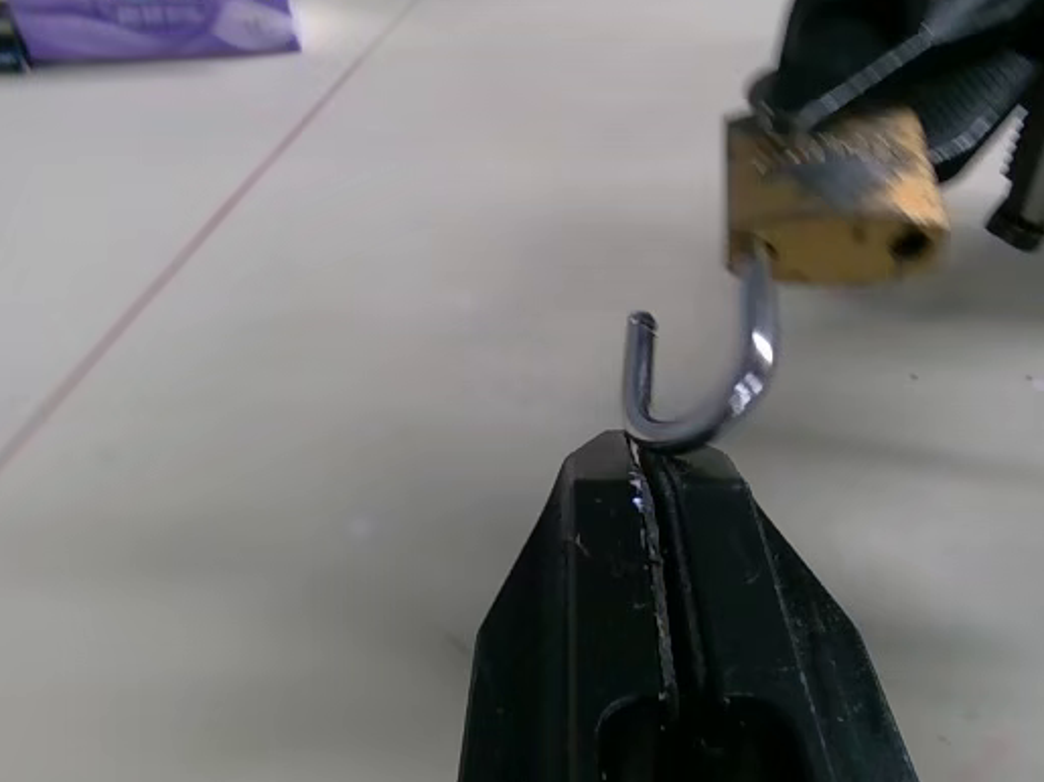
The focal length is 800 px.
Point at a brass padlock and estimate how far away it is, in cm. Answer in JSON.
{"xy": [842, 203], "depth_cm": 9.0}
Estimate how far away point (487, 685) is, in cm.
6.1
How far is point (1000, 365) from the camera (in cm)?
24.9
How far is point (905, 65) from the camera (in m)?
0.094
